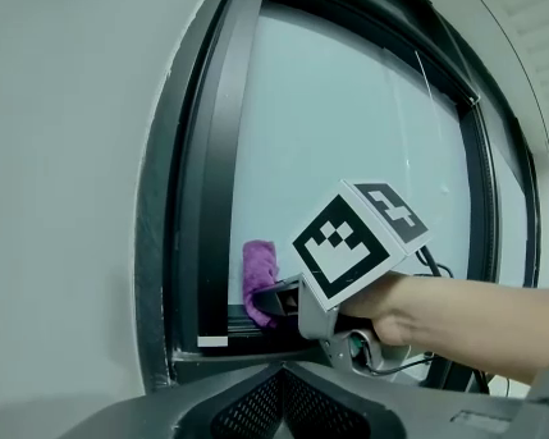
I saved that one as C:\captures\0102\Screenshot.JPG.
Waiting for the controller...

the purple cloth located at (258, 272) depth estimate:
243 mm
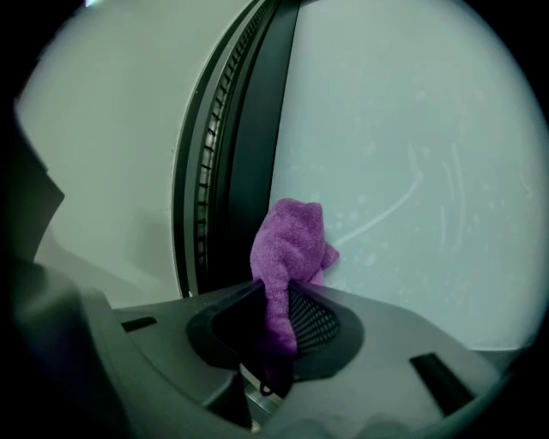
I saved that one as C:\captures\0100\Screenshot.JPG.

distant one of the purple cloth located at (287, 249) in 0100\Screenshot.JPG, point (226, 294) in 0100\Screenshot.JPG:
The purple cloth located at (287, 249) in 0100\Screenshot.JPG
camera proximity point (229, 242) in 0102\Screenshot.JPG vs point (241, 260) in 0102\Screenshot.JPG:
Point (229, 242) in 0102\Screenshot.JPG
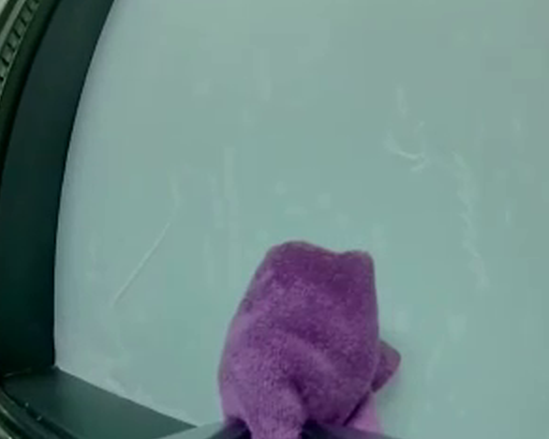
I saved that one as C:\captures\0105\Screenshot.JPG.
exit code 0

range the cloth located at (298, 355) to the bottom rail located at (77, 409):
162 mm
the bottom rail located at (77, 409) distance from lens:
136 mm
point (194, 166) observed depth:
173 mm
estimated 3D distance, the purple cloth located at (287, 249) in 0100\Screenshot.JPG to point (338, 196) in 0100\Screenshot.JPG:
64 mm
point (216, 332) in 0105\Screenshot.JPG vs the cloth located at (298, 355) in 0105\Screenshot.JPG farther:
Point (216, 332) in 0105\Screenshot.JPG
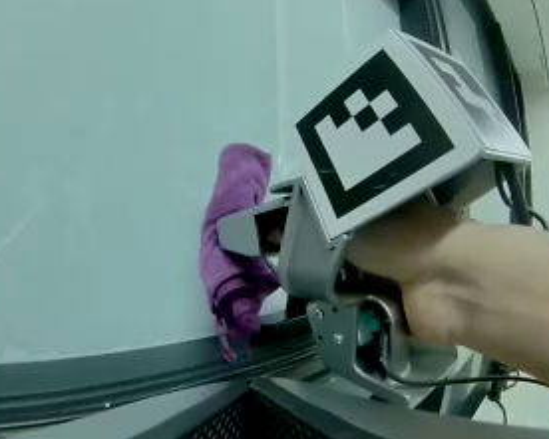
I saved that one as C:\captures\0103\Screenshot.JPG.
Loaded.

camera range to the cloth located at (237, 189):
242 mm
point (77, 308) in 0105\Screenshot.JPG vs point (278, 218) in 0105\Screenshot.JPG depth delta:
47 mm
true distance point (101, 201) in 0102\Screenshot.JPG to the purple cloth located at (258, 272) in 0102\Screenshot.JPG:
194 mm
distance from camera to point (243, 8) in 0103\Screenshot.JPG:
326 mm
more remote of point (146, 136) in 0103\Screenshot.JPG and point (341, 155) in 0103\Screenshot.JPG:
Point (146, 136) in 0103\Screenshot.JPG
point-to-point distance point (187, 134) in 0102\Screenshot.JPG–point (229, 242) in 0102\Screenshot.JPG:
137 mm
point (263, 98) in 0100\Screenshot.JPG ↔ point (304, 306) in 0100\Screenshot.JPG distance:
204 mm
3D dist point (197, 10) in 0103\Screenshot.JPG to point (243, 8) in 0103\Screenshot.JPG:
70 mm
